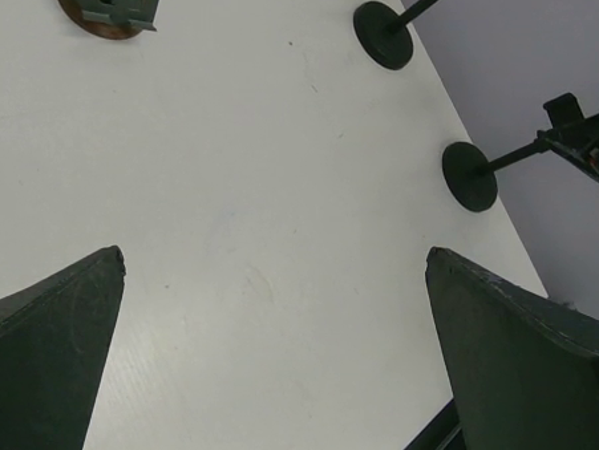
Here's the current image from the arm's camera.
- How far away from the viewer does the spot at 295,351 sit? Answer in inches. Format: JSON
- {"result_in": 20.7}
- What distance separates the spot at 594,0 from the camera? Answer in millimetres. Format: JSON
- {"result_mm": 715}
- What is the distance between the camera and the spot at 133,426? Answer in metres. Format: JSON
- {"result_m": 0.412}
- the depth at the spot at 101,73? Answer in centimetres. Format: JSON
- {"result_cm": 48.1}
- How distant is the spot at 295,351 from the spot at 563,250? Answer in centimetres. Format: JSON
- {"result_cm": 55.2}
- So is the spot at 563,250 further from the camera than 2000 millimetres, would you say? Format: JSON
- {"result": false}
